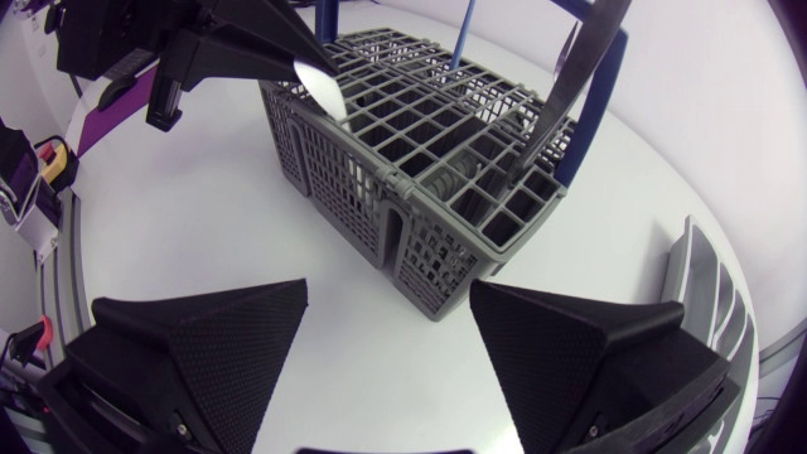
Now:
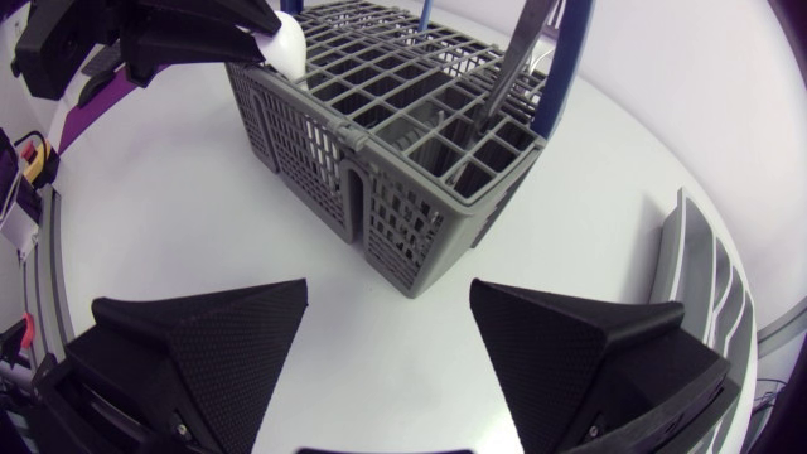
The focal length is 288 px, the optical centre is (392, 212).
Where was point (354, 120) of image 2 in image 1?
[401, 168]
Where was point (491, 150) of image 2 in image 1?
[519, 199]
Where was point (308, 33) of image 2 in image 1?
[346, 67]
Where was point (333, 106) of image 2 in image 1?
[379, 152]
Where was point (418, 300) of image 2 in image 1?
[441, 323]
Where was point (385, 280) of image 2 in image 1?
[411, 303]
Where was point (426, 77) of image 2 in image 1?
[462, 123]
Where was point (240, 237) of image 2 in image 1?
[272, 257]
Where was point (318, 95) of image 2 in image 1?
[364, 138]
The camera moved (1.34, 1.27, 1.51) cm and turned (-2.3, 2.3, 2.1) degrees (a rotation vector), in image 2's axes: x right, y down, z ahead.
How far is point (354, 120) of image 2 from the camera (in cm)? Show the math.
Same point in image 1: (401, 168)
Lens distortion: small
Corrected for the turn = (401, 168) rotated by (2.3, -2.3, -2.1) degrees = (388, 156)
Parallax in y = 156 - 120 = 36 px
Pixels from centre = 156 - 212 = -56 px
Depth = (focal length * move down - pixels from centre * move ahead) / parallax = (288 * 1.27 - (-56) * 1.51) / 36 = (365.76 - (-84.56)) / 36 = 450.32 / 36 = 12.5 cm
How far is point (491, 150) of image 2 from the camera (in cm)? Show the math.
Same point in image 1: (519, 199)
Lens distortion: too large to triangulate
Estimated depth ≈ 11.6 cm
